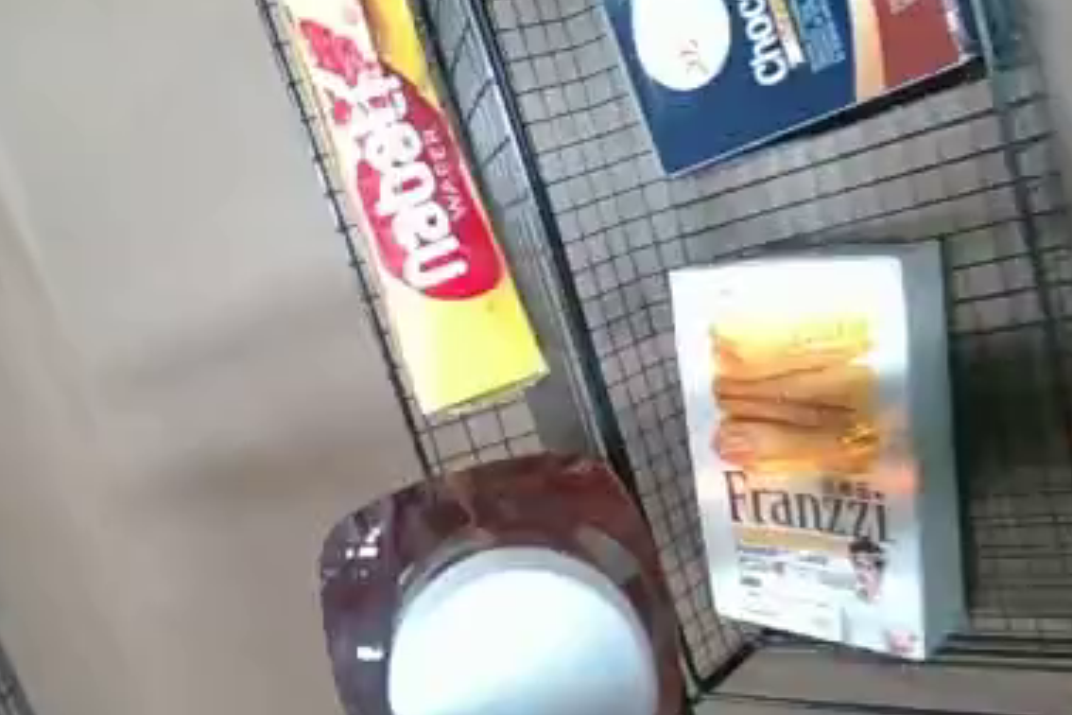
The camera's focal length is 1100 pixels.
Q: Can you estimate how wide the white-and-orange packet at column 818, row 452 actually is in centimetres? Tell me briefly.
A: Roughly 10.3 centimeters.
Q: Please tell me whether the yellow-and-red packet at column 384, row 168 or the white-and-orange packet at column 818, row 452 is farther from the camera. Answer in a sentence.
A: The white-and-orange packet is further.
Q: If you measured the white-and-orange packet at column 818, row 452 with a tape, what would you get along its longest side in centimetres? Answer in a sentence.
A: It's 16.1 centimeters long.
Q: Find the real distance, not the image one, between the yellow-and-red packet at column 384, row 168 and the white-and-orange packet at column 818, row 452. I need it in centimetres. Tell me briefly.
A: Around 22.0 centimeters, point to point.
